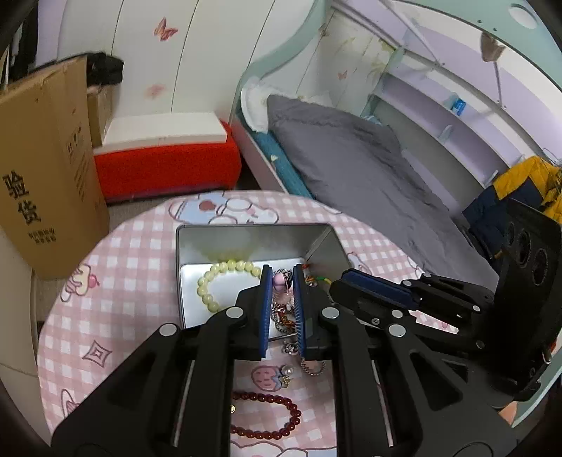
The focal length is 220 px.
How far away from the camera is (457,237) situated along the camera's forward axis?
0.852m

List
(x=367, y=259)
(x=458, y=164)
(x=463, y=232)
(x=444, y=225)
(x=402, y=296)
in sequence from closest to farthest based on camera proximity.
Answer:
(x=402, y=296) → (x=367, y=259) → (x=444, y=225) → (x=463, y=232) → (x=458, y=164)

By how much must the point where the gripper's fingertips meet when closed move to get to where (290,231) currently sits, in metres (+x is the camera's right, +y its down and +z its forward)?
(0.007, -0.021, 0.069)

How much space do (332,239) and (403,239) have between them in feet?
2.179

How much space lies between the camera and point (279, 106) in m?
1.039

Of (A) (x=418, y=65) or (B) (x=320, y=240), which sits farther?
(A) (x=418, y=65)

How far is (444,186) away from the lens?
124.7 cm

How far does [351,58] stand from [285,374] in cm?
172.8

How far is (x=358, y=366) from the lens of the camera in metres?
0.051

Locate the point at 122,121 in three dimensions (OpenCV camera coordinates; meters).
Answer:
(-0.851, -0.508, 0.839)

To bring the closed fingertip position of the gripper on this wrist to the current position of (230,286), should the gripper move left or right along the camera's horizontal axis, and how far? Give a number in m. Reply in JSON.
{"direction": "left", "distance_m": 0.051}

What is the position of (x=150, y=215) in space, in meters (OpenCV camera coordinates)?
(-0.154, -0.001, 0.220)

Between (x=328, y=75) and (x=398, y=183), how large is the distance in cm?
90.9

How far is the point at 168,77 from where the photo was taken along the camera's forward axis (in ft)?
2.842

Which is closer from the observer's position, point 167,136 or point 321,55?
point 167,136

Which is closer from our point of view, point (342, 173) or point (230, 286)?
point (230, 286)

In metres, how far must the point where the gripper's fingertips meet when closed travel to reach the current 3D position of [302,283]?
0.032

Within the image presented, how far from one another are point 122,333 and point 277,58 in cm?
137.7

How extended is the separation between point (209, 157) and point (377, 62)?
149.0 centimetres

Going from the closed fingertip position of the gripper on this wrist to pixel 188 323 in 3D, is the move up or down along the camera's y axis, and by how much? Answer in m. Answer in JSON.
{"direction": "down", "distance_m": 0.058}

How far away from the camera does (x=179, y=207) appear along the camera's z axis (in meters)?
0.242

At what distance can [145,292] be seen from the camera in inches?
6.47

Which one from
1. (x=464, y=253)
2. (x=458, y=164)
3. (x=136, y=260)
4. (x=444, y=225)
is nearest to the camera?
(x=136, y=260)

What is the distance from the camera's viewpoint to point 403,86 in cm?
131.1

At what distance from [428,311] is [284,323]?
130mm

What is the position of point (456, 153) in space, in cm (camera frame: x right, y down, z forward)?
(119.2, -43.5, 109.1)

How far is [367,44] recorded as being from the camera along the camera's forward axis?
113.3 centimetres
